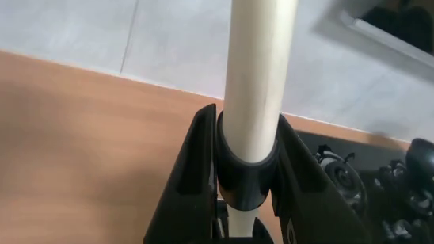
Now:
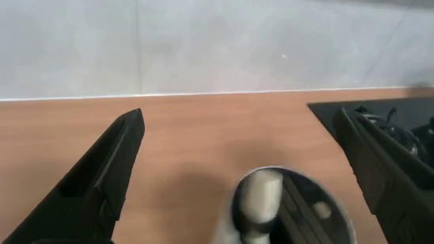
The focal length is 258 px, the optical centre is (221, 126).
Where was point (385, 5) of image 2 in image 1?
[375, 60]
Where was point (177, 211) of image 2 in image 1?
[125, 208]
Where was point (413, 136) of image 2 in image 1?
[361, 183]
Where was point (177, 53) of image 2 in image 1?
[170, 45]
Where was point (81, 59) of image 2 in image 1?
[65, 21]
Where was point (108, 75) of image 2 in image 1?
[90, 45]
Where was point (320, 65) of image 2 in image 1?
[301, 94]
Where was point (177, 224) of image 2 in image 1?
[123, 223]
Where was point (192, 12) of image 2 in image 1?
[197, 11]
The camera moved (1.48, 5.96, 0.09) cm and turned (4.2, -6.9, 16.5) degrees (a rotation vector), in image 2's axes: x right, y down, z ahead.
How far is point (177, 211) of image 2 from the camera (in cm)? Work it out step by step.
In image 1: (125, 208)
Lens distortion: small
Without the rotation = (125, 208) rotated by (-4.2, 6.9, -16.5) degrees = (186, 246)
Shift in y = 246 - 211 = 35 px
Pixels from centre = 246 - 126 = 120 px
Depth = (focal length × move down - pixels from centre × move ahead) / shift = (258 × 5.96 - 120 × 0.09) / 35 = (1537.68 - 10.8) / 35 = 1526.88 / 35 = 43.6 cm
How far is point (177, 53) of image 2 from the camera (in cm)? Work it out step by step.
In image 1: (170, 45)
Lens distortion: small
Without the rotation = (170, 45) rotated by (-4.2, 6.9, -16.5) degrees = (185, 79)
Shift in y = 79 - 53 = 26 px
Pixels from centre = 79 - 126 = -47 px
Depth = (focal length × move down - pixels from centre × move ahead) / shift = (258 × 5.96 - (-47) × 0.09) / 26 = (1537.68 - (-4.23)) / 26 = 1541.91 / 26 = 59.3 cm
